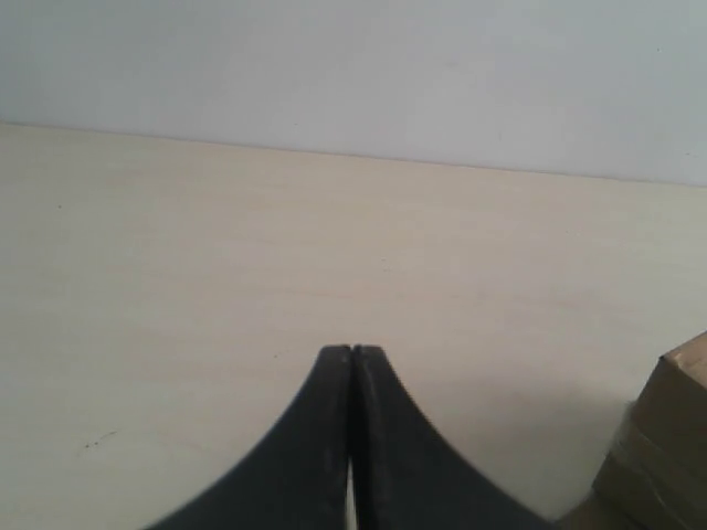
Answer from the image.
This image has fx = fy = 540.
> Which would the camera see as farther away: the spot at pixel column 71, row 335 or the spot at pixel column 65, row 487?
the spot at pixel column 71, row 335
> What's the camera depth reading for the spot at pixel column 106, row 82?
about 64.7 cm
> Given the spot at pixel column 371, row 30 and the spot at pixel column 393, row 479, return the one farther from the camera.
the spot at pixel column 371, row 30
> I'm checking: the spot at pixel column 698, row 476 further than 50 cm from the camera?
no
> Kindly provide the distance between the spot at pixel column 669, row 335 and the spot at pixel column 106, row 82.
about 64.1 cm
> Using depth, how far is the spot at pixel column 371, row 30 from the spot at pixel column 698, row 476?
about 51.7 cm
